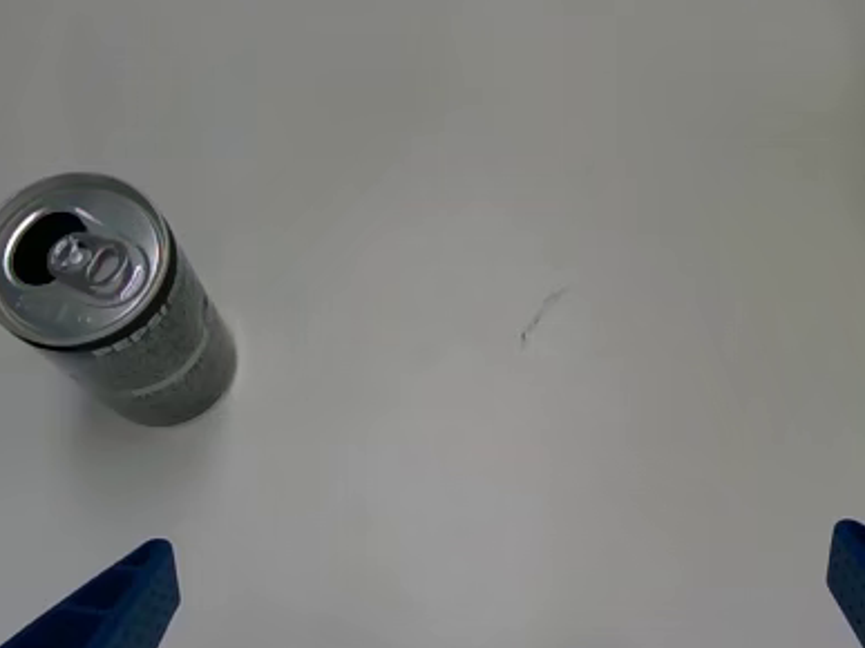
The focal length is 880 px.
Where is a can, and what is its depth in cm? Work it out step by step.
Location: (99, 280)
Edge pixels: (61, 368), (169, 225)
Size in pixels = √((169 - 61)² + (368 - 225)²) = 179 px
Real size ≈ 5.0 cm
Distance from the camera = focal length × real size / size in pixels = 880 × 5.0 / 179 = 24.6 cm
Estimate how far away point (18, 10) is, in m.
0.377
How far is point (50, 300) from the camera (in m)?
0.236
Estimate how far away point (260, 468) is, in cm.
32.3
